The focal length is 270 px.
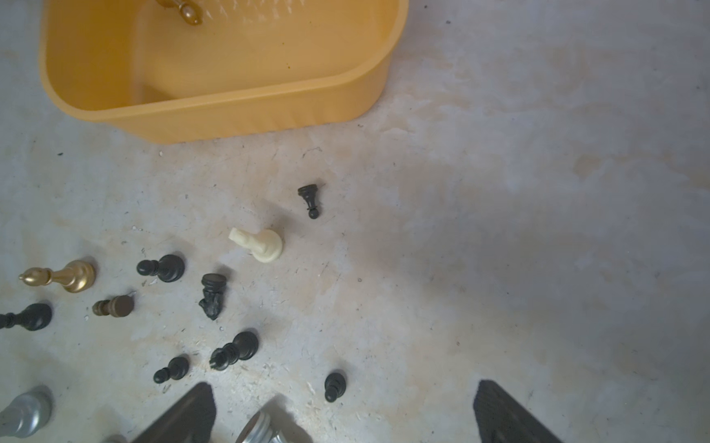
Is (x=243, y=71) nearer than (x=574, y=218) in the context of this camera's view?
No

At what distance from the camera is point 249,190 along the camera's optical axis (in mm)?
223

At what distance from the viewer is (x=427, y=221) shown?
20.9cm

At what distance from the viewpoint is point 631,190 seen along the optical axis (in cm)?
20.1

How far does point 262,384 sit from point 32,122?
315mm

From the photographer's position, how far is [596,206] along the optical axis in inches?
7.91

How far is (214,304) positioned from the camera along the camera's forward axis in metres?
0.21

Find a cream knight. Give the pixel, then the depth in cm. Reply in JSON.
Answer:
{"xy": [261, 245], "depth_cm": 18.5}

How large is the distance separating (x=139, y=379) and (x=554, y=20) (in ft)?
1.38

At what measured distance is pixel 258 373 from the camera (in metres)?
0.20

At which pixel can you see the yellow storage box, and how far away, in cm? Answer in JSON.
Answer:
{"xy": [235, 114], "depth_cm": 18.5}

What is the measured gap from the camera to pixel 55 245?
23.1 cm

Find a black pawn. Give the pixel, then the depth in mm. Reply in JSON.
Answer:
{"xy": [335, 385], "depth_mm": 189}

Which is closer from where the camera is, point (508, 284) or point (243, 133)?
point (508, 284)

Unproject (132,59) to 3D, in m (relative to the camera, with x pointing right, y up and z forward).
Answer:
(-0.195, 0.132, 0.235)

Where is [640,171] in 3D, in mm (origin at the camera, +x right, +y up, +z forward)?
(201, 33, 202)

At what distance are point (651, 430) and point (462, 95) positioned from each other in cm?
24.4

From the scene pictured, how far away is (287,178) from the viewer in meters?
0.22

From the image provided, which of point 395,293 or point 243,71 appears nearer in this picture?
point 395,293

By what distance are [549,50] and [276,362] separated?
12.04 inches
